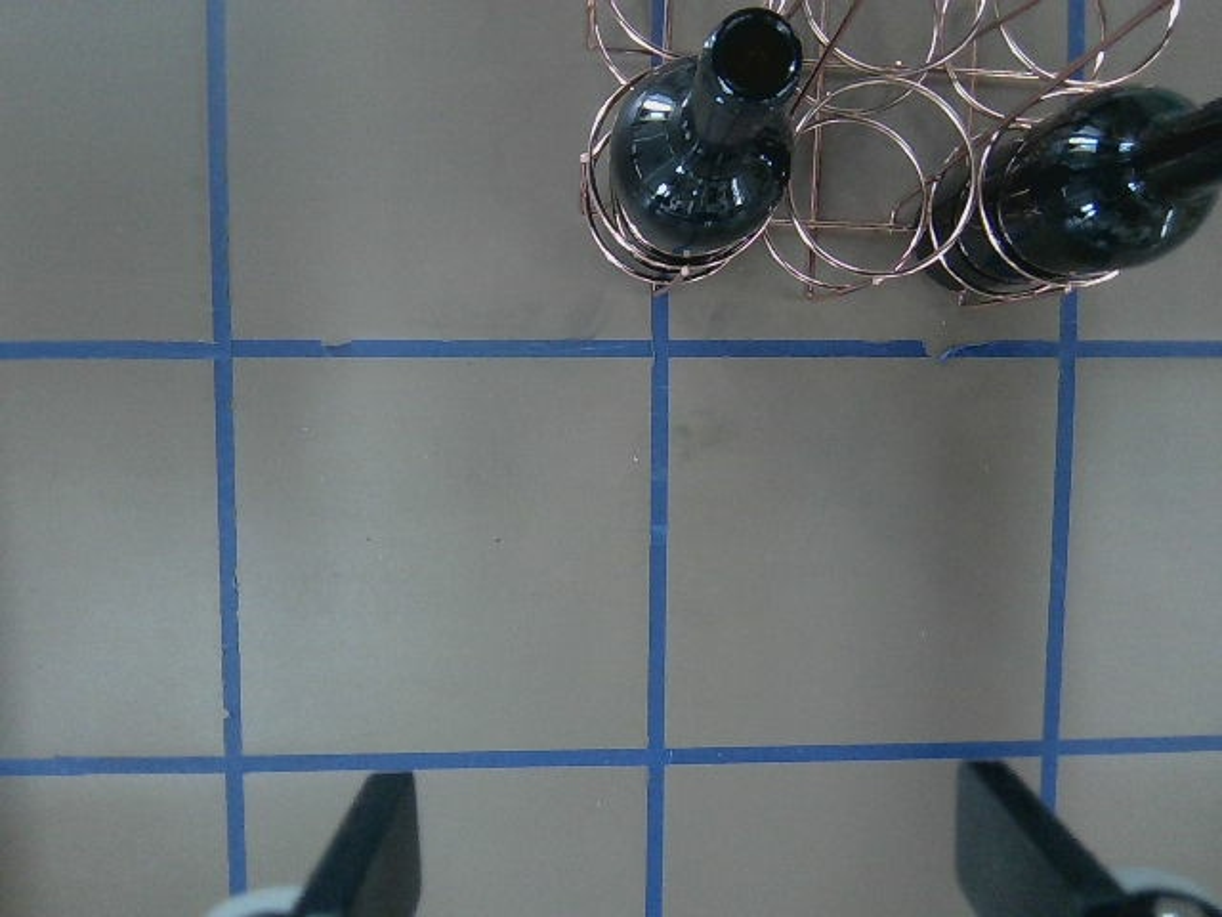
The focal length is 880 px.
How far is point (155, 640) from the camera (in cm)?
50.0
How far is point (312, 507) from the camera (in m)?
0.498
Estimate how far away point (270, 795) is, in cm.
51.0
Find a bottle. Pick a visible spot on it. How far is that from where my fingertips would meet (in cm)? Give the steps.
Where the fingertips would meet: pixel (682, 784), depth ≈ 16.0 cm
Bottle: pixel (701, 134), depth ≈ 28.9 cm
Forward = object depth - fingertip depth = 28.9 - 16.0 = 12.9 cm
Right of the fingertips ≈ 1.5 cm
Down from the fingertips ≈ -16.4 cm
Total distance = sqrt(forward^2 + right^2 + down^2) = sqrt(12.9^2 + 1.5^2 + (-16.4)^2) = 20.9 cm
